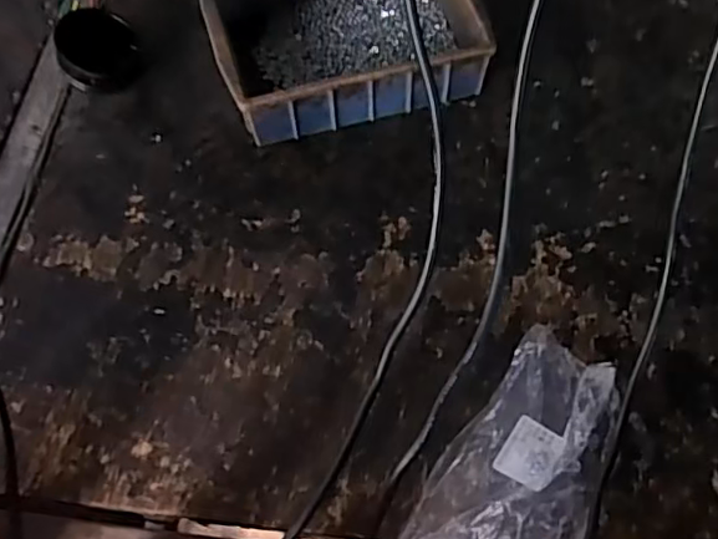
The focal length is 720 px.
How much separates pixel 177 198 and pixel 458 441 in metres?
0.338

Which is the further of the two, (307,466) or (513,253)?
(513,253)

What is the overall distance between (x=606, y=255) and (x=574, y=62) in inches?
8.76

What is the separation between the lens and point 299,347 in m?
0.616

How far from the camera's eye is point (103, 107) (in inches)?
28.70

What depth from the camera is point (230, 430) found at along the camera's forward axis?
1.930 feet

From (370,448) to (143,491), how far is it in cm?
17.8

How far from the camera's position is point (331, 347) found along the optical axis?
615 millimetres

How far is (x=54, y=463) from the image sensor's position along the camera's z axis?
0.584 m

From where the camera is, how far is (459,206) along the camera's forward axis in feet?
2.209

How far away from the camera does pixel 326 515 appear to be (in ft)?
1.813

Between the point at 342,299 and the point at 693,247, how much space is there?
32.7 centimetres

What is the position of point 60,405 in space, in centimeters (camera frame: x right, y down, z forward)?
(-24.0, 11.0, 60.1)

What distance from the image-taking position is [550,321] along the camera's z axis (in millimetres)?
616

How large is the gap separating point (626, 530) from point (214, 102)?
53.8 cm

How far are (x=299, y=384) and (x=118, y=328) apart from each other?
0.161 m

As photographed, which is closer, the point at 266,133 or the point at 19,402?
the point at 19,402

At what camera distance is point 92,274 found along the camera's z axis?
652 mm

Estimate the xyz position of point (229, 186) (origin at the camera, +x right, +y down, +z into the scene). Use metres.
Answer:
(-0.118, -0.076, 0.685)

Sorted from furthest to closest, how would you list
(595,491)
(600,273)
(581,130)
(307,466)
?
(581,130) → (600,273) → (307,466) → (595,491)

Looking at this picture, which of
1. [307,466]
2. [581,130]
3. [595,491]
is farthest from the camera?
[581,130]

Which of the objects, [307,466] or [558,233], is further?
[558,233]

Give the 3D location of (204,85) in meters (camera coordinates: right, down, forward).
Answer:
(-0.149, -0.179, 0.732)
